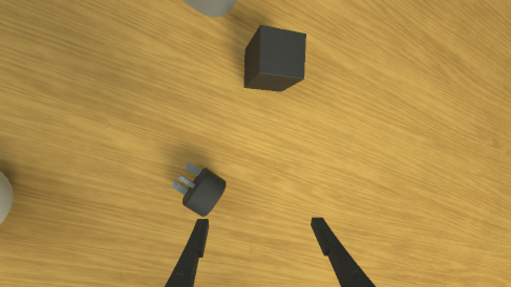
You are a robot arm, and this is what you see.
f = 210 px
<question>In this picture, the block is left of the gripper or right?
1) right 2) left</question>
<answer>1</answer>
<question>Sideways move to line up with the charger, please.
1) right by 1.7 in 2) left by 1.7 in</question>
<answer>2</answer>
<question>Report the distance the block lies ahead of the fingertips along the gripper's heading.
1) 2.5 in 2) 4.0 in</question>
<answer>2</answer>
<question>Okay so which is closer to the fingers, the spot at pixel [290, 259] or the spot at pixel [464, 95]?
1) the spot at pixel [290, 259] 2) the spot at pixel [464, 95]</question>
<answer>1</answer>
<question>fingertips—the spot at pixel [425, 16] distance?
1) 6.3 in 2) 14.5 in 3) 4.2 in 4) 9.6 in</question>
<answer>2</answer>
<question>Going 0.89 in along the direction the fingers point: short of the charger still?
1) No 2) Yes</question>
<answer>2</answer>
